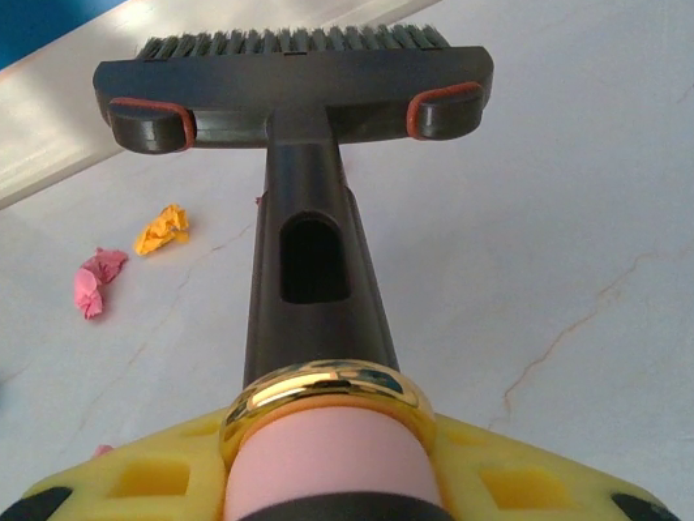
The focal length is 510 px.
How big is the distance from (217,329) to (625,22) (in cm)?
38.1

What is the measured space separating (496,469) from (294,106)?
121 millimetres

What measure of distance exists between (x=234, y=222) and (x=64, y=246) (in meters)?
0.214

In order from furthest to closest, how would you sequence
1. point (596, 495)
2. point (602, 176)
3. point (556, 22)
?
1. point (556, 22)
2. point (602, 176)
3. point (596, 495)

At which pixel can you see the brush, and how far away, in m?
[296, 76], 0.172 m

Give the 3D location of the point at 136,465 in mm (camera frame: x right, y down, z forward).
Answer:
(-28, 27, 66)

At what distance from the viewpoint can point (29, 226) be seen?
57.4 centimetres

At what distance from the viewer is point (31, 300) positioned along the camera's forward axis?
47.6cm

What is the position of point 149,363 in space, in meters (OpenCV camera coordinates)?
(-0.142, 0.074, 0.364)

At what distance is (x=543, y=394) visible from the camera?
0.815 feet

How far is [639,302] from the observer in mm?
257

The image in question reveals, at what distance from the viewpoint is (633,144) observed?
0.317m

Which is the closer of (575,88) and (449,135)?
(449,135)

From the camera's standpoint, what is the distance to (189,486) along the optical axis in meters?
0.064

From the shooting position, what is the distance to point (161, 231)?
1.389 feet

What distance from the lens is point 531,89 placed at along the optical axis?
0.383m

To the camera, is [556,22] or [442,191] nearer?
[442,191]

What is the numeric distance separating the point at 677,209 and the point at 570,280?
0.070 metres
